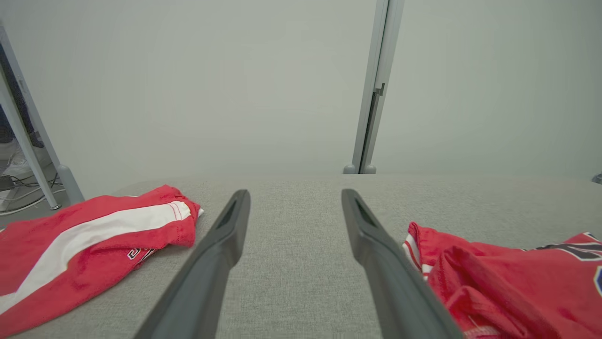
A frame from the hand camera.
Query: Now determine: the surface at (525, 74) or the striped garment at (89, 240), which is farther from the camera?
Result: the surface at (525, 74)
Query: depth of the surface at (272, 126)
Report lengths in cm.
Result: 72.1 centimetres
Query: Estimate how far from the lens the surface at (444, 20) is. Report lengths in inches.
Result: 23.9 inches
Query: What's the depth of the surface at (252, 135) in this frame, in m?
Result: 0.732 metres
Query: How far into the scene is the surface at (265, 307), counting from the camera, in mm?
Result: 208 millimetres
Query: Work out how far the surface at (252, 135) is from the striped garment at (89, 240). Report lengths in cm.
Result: 54.7 centimetres
